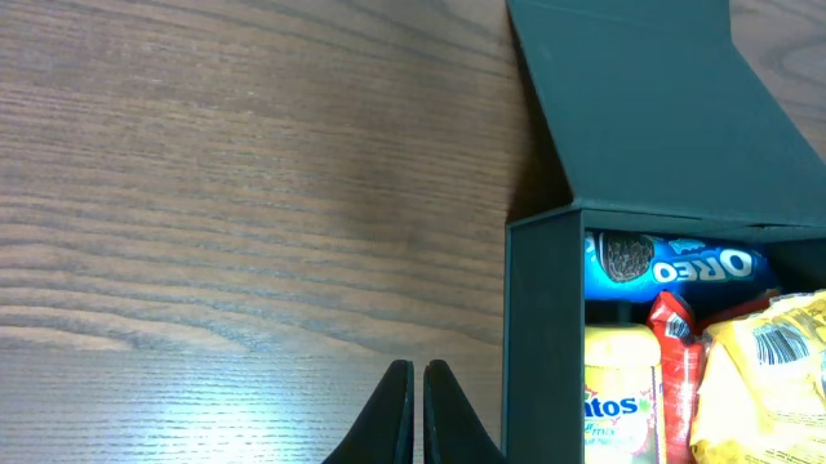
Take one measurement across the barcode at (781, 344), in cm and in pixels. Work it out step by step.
Real size ≈ 1.9 cm
Opposite edges: (777, 325), (785, 362)
Size in pixels = √((785 - 777)² + (362 - 325)²) = 38 px
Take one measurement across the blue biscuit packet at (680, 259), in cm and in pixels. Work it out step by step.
Real size ≈ 3.6 cm
Opposite edges: (678, 293), (682, 238)
Size in pixels = √((682 - 678)² + (293 - 238)²) = 55 px
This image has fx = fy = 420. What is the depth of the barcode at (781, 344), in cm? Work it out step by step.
Depth = focal length · real size / size in pixels = 420 · 1.9 / 38 = 21.0 cm
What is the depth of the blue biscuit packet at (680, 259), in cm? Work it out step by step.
Depth = focal length · real size / size in pixels = 420 · 3.6 / 55 = 27.5 cm
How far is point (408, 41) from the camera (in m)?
0.283
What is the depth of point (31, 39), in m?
0.234
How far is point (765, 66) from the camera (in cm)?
35.2
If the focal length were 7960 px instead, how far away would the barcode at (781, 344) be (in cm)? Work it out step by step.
Depth = focal length · real size / size in pixels = 7960 · 1.9 / 38 = 398.0 cm
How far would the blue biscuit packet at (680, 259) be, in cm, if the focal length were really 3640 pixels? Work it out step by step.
Depth = focal length · real size / size in pixels = 3640 · 3.6 / 55 = 238.3 cm
